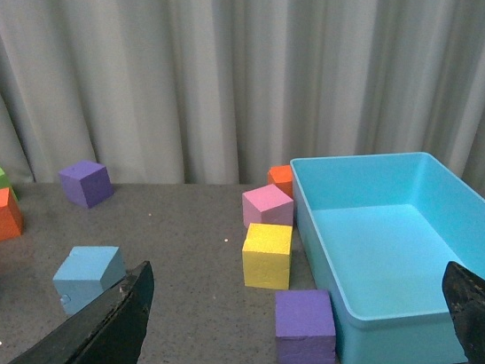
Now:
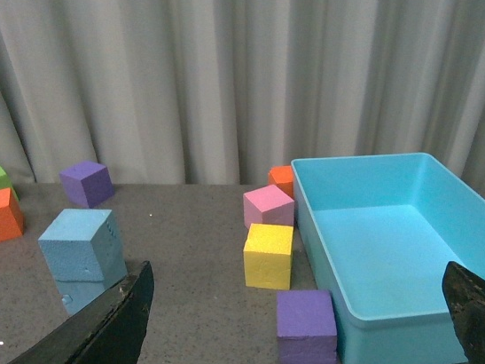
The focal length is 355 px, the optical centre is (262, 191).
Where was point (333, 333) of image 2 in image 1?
[332, 333]
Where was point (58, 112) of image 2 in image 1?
[57, 111]
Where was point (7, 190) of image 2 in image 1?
[6, 190]
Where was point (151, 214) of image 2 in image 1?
[150, 214]
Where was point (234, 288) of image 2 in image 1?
[233, 288]
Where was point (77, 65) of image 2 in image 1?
[76, 64]
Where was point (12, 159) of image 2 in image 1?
[11, 159]
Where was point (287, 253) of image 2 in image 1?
[286, 253]
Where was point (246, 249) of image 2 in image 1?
[245, 249]
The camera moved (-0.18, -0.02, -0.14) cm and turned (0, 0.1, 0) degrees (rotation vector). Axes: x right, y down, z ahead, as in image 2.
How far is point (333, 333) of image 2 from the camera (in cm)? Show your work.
Same point in image 1: (332, 333)
Lens distortion: small
Corrected for the turn = (332, 333) rotated by (0, -0.1, 0) degrees = (331, 333)
Parallax in x = 331 - 333 = -2 px, too small to triangulate
Depth ≈ 33.6 cm
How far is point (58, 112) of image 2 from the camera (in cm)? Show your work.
Same point in image 1: (57, 111)
Lens distortion: small
Corrected for the turn = (57, 111) rotated by (0, -0.1, 0) degrees = (56, 111)
Parallax in x = 56 - 58 = -2 px, too small to triangulate
Depth ≈ 63.2 cm
